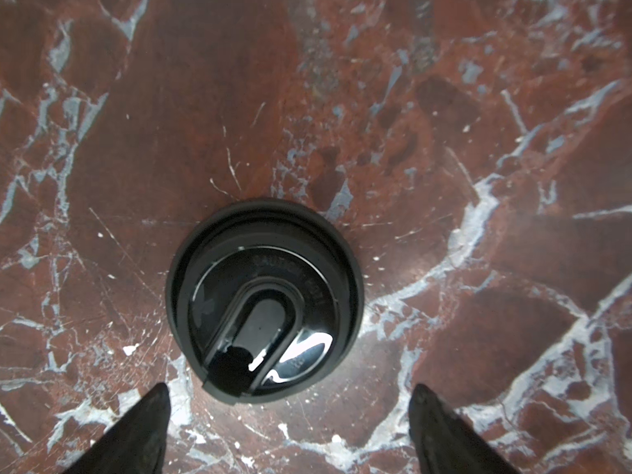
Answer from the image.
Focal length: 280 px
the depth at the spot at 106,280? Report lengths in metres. 0.12
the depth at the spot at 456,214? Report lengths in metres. 0.13
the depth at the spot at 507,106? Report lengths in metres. 0.12
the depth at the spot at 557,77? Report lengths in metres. 0.12
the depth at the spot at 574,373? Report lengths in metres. 0.16
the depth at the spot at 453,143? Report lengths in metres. 0.12
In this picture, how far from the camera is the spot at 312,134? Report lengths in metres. 0.12
